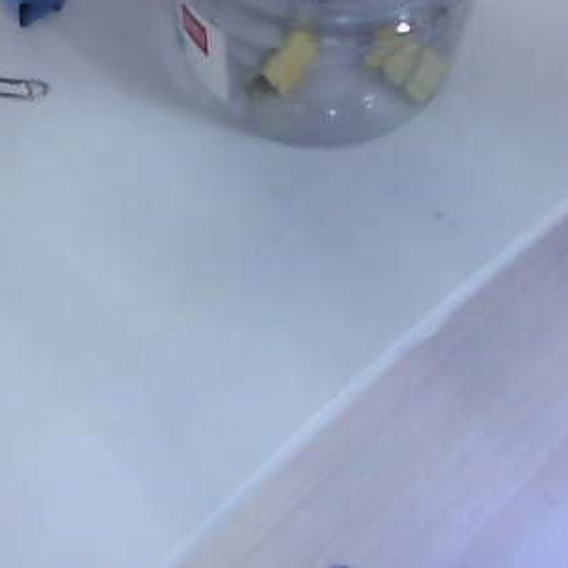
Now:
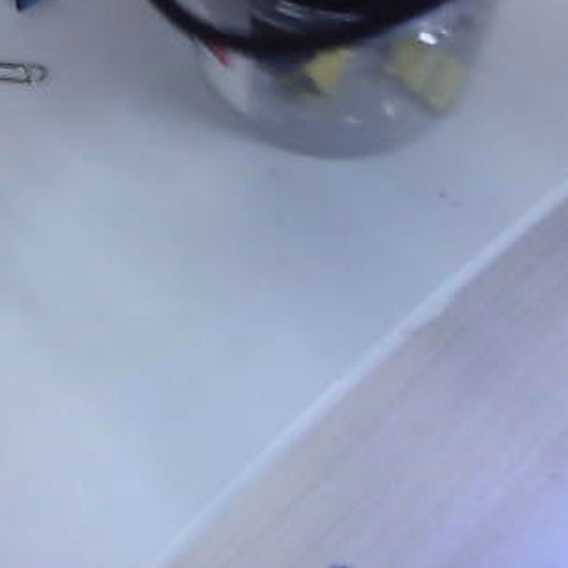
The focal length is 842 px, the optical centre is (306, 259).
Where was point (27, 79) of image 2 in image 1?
[28, 94]
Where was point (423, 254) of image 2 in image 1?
[420, 271]
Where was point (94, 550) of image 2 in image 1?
[88, 564]
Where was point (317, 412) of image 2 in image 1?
[313, 428]
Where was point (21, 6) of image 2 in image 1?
[24, 22]
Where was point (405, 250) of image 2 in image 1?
[402, 267]
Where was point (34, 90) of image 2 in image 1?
[35, 106]
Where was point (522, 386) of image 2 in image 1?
[517, 404]
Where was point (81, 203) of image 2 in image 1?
[80, 218]
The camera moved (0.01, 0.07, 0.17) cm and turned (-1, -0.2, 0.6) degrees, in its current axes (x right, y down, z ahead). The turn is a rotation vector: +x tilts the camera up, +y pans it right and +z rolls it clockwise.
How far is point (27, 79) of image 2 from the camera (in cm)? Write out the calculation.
Same point in image 1: (28, 94)
Lens distortion: small
Without the rotation = (28, 94) rotated by (1, 0.2, -0.6) degrees = (28, 82)
Disparity in y = 82 - 79 = 3 px, too small to triangulate
Estimated depth: about 28.4 cm
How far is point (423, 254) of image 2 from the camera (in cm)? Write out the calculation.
Same point in image 1: (420, 271)
Lens distortion: small
Without the rotation = (420, 271) rotated by (1, 0.2, -0.6) degrees = (423, 255)
Disparity in y = 255 - 254 = 1 px, too small to triangulate
Estimated depth: about 26.6 cm
